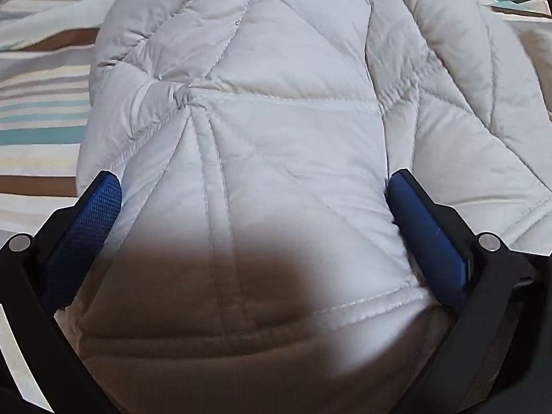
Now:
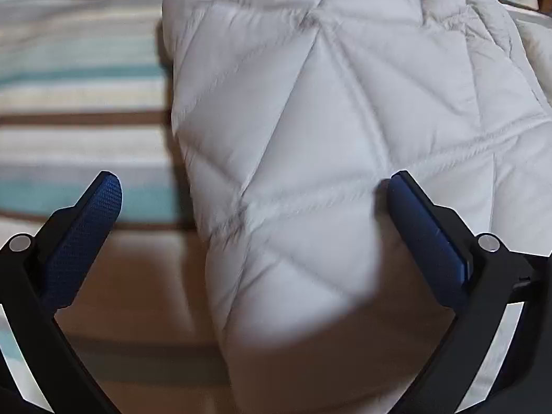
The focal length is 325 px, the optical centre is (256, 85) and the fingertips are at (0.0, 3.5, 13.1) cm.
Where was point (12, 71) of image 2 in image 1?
out of view
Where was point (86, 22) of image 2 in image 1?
[40, 78]
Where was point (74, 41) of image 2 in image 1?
[26, 99]
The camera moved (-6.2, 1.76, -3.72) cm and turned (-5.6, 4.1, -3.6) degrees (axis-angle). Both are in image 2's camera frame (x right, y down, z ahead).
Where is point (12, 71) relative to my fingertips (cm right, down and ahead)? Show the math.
In image 1: out of view, so can't triangulate
Depth ≈ 24.1 cm
Right of the camera ≈ -22.9 cm
Down from the camera ≈ -1.3 cm
From the fingertips = (right, down, depth) − fingertips = (-22.9, -1.3, 24.1) − (0.0, 3.5, 13.1) = (-22.9, -4.8, 11.0) cm
Between the fingers? no
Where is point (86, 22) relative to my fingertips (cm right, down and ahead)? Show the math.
In image 1: (40, 78)
Lens distortion: too large to triangulate
Depth ≈ 30.1 cm
Right of the camera ≈ -17.7 cm
Down from the camera ≈ -6.6 cm
From the fingertips = (right, down, depth) − fingertips = (-17.7, -6.6, 30.1) − (0.0, 3.5, 13.1) = (-17.7, -10.1, 17.0) cm
Between the fingers? no
